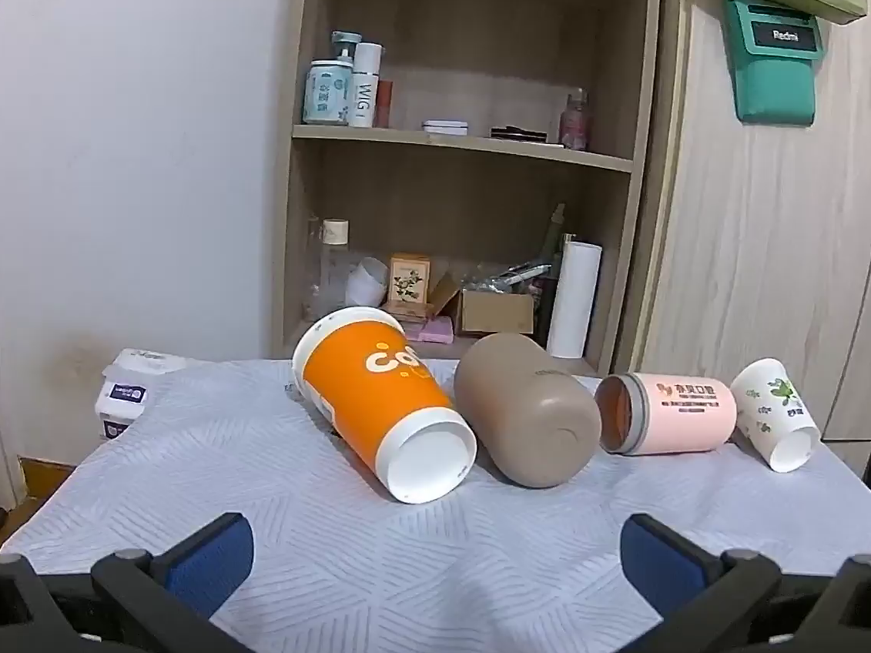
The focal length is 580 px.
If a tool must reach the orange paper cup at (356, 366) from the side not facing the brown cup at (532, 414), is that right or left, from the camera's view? left
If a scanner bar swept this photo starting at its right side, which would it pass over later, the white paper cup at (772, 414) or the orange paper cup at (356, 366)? the orange paper cup
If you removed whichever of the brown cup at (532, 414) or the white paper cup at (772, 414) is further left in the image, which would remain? the white paper cup
